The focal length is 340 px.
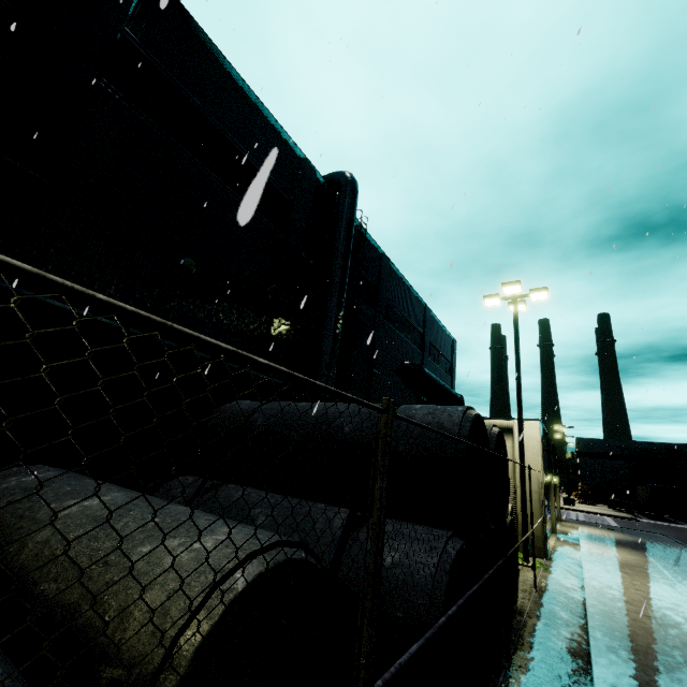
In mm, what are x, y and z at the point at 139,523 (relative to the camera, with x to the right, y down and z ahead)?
(-1955, 1719, 3283)

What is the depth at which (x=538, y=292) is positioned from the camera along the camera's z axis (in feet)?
45.2

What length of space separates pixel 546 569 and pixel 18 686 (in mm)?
13549

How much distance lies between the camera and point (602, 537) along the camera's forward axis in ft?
63.1

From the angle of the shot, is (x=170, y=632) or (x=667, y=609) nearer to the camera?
(x=170, y=632)

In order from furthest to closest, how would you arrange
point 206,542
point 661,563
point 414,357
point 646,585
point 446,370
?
point 446,370
point 414,357
point 661,563
point 646,585
point 206,542

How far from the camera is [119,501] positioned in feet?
12.6

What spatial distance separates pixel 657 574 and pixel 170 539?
53.5ft

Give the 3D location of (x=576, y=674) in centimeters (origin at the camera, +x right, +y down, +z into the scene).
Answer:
(371, 527, 546)

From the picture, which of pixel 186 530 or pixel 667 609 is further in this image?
pixel 667 609

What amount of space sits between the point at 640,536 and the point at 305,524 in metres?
27.5

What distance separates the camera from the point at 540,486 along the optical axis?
1334cm

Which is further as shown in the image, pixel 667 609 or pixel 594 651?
pixel 667 609

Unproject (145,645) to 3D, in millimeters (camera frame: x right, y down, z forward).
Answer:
(-1231, 1878, 2135)

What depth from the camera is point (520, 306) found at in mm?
15062

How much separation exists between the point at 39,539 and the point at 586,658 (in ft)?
28.4

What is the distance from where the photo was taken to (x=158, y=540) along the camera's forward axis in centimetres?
296

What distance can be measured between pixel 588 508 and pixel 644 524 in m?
11.3

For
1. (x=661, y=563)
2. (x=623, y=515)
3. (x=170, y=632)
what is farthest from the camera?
(x=623, y=515)

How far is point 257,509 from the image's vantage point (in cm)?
538

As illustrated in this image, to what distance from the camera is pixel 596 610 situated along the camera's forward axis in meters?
7.62

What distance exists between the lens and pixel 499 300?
14.7m

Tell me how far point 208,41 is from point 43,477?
44.0 ft
